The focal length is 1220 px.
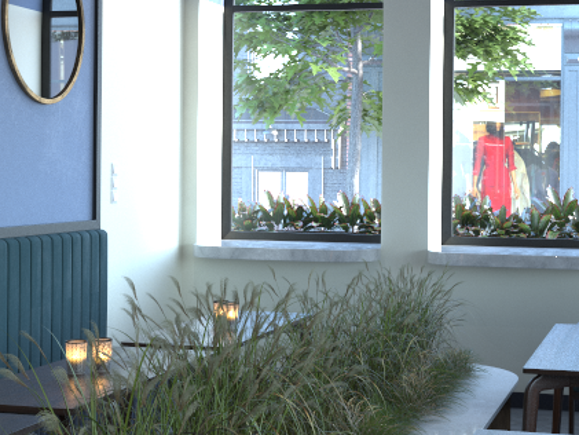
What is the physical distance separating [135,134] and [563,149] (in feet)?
9.34

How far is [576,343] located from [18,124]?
301cm

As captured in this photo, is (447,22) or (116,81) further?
(447,22)

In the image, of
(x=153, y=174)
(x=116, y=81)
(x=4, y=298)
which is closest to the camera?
(x=4, y=298)

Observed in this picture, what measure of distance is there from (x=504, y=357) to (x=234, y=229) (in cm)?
222

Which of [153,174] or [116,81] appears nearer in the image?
[116,81]

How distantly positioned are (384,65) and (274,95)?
41.7 inches

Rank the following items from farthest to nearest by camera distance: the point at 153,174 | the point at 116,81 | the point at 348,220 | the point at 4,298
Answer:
the point at 348,220 > the point at 153,174 > the point at 116,81 > the point at 4,298

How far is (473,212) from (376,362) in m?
3.63

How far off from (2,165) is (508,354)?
3461mm

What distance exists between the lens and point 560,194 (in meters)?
8.15

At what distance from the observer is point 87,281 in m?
6.94

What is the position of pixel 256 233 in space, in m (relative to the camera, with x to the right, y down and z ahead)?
(-0.23, 0.11, 8.79)

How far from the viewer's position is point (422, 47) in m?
7.90

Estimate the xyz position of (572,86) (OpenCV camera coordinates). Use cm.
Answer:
(191, -88, 811)

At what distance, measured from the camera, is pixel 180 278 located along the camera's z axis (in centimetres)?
845

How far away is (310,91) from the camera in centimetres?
866

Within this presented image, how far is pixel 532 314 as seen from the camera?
775cm

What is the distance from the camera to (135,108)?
768 centimetres

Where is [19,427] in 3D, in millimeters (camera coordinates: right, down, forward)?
(-777, 605, 3597)

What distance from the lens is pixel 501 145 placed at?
8.27 metres

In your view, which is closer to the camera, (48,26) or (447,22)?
(48,26)

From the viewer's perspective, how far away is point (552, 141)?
8160mm
